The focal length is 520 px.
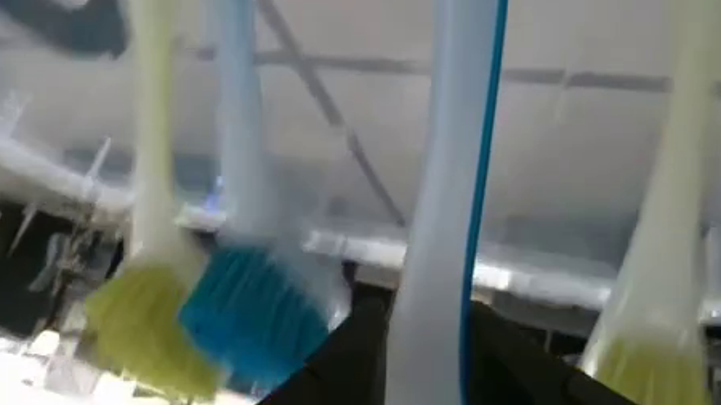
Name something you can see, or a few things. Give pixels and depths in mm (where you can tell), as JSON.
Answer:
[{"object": "blue-bristled dish brush", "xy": [249, 306]}, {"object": "long blue-and-white dish brush", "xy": [439, 250]}, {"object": "yellow-green dish brush", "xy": [149, 292], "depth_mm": 183}]

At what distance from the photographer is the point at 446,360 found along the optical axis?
94 mm

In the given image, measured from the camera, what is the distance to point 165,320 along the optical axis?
18.0cm

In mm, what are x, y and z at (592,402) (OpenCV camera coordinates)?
(29, 25, 62)

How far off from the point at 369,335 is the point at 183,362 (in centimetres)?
11.4

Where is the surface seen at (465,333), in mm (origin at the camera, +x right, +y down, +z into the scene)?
(19, 24, 91)

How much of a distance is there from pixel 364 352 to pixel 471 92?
54 mm

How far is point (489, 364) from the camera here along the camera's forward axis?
0.254 feet

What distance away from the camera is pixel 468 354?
0.289ft

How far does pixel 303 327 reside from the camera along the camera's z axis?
164 millimetres

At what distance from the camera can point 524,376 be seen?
2.72 inches

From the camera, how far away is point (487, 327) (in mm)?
89

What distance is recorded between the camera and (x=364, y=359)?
76mm
